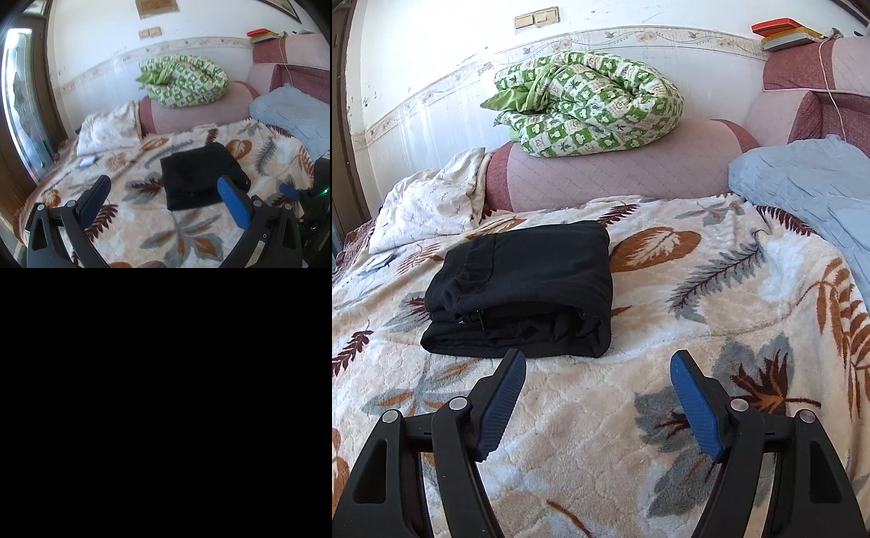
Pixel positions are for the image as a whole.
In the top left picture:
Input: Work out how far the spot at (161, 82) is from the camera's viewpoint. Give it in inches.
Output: 25.4 in.
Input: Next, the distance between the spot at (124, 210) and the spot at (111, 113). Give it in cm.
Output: 64.3 cm.
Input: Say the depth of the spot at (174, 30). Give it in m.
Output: 0.700 m.
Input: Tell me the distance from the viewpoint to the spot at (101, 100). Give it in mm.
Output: 956 mm.
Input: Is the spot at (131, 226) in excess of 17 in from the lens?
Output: No.
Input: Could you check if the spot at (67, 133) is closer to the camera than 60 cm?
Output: No.
